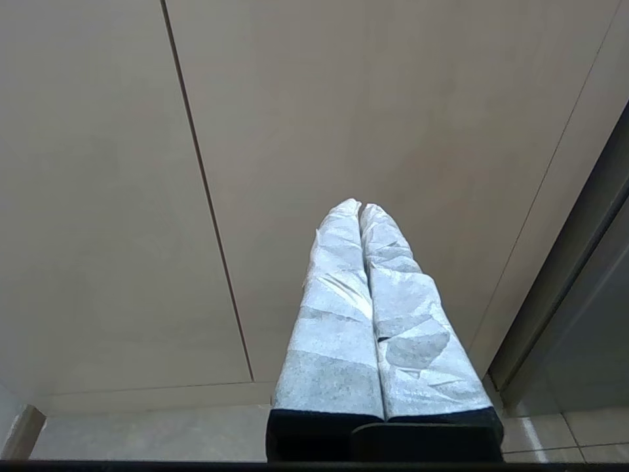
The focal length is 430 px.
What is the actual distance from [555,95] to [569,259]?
260mm

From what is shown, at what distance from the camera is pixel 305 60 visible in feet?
1.258

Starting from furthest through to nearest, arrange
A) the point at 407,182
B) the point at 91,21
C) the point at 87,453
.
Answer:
the point at 87,453 > the point at 407,182 > the point at 91,21

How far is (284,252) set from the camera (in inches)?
21.95

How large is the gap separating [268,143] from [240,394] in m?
0.590

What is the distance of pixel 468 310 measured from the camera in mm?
684

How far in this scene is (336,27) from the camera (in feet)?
1.199

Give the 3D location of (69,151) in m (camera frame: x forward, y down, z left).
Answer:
(0.435, -0.086, 0.250)

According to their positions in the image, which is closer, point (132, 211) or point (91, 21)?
point (91, 21)

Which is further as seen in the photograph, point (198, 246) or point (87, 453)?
point (87, 453)

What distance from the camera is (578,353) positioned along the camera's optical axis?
66.3 centimetres

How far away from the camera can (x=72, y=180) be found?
0.461 meters

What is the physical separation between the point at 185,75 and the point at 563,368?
0.722 metres

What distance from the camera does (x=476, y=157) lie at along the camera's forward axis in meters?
0.468

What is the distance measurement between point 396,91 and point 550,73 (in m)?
0.150

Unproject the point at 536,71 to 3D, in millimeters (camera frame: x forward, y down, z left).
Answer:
(403, -158, -213)

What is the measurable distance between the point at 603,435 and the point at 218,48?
990 millimetres

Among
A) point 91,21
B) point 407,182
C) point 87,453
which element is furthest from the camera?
point 87,453

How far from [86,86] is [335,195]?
0.270m

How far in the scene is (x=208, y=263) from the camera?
22.25 inches

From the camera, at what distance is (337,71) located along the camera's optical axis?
1.289ft

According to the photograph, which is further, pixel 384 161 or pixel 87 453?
pixel 87 453

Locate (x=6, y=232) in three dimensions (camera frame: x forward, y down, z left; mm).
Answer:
(509, -4, 368)
